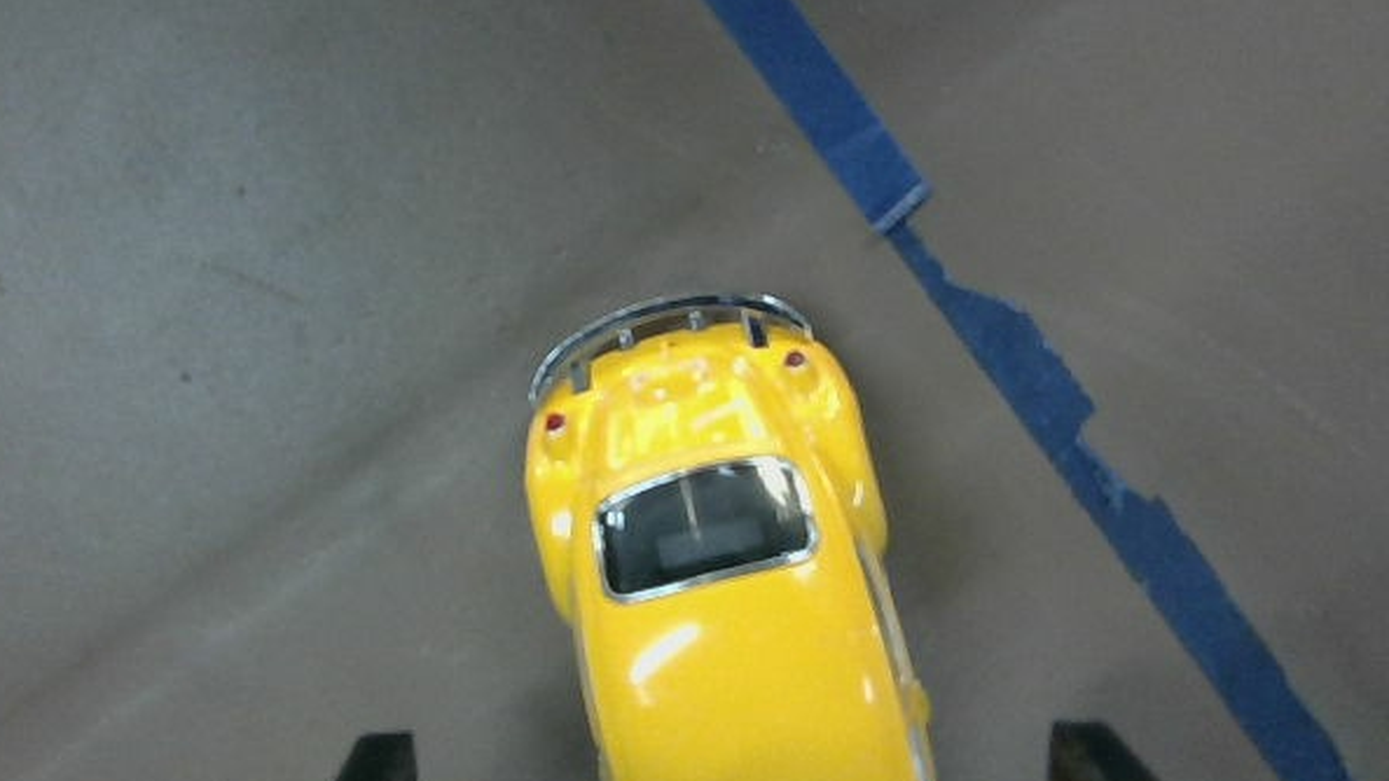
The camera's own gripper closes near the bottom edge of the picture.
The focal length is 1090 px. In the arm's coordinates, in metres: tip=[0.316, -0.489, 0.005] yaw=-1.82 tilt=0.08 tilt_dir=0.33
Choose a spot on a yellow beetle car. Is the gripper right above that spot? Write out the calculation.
Yellow beetle car: pixel (705, 506)
Going straight down, the gripper lands at: (725, 758)
Error right in the image ≈ -0.002 m
Error up in the image ≈ 0.041 m
Image right, in the arm's axes = (cos(yaw), sin(yaw)) = (cos(-1.82), sin(-1.82)) = (-0.247, -0.969)
Image up, in the arm's axes = (-sin(yaw), cos(yaw)) = (0.969, -0.247)
Move = error right × image right + error up × image up = -0.002 × (-0.247, -0.969) + 0.041 × (0.969, -0.247) = (0.040, -0.008) m
New position = tip + move = (0.316, -0.489) + (0.040, -0.008) = (0.356, -0.497) m
Length of the move = √(0.040² + (-0.008)²) = 0.041 m
Lined up (within 0.02 m)? 0.041 ≥ 0.02, so no
